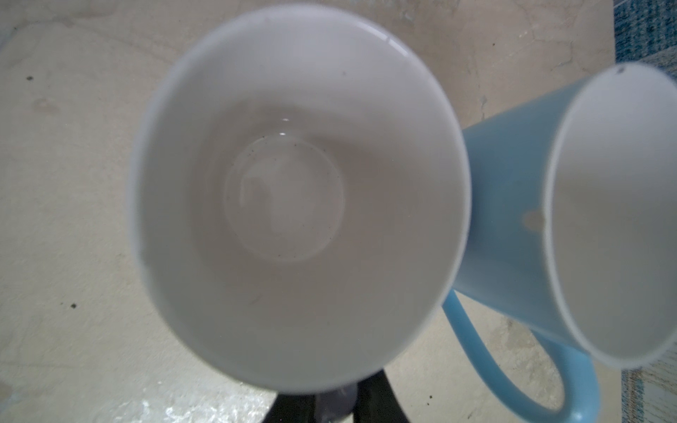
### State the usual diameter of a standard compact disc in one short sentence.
A standard compact disc is 12 centimetres in diameter.

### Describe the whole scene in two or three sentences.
A white-lined cup, seen from above, fills the middle of the view, with a light blue mug tilted beside it on the right. They are on a pale, speckled and scuffed surface, with a bit of blue woven fabric at the right edge. Part of a dark gripper shows at the bottom.

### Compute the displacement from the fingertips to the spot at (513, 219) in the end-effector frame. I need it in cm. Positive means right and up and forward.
(5, 6, -1)

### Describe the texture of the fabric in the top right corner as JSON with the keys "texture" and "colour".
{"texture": "woven", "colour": "blue"}

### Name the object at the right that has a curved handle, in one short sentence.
It is a light blue mug with a white interior.

